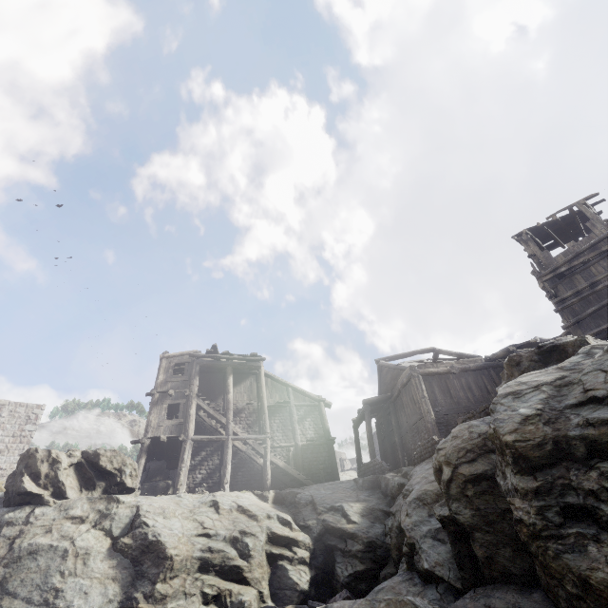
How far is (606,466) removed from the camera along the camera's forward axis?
377cm

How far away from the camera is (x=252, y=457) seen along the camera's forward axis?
20.0m

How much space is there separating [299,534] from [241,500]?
2.96 m

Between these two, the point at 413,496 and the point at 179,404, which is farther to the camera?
the point at 179,404

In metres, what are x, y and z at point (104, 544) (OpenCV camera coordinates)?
(-6.65, 8.01, 10.11)

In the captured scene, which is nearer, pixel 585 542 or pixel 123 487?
pixel 585 542

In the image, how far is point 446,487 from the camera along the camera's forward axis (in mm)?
7016

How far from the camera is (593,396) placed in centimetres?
432

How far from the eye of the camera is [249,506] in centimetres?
1345

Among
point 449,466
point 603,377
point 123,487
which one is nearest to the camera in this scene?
point 603,377

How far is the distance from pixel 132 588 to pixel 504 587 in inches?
403

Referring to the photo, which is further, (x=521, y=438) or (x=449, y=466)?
(x=449, y=466)

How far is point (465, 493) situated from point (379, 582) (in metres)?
8.11

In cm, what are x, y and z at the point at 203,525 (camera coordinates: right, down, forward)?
(-385, 853, 1169)

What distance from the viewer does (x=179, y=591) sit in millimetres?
9492

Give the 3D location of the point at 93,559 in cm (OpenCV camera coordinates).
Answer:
(-671, 813, 969)

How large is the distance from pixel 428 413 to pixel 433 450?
14.1ft

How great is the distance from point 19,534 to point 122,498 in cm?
297

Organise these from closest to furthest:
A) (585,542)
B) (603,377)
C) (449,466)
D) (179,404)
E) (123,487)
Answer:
(585,542) < (603,377) < (449,466) < (123,487) < (179,404)

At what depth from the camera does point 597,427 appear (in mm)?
3922

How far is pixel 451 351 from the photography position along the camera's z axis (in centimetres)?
2266

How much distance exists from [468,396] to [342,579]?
38.3ft

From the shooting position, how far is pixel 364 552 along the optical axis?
12086 millimetres
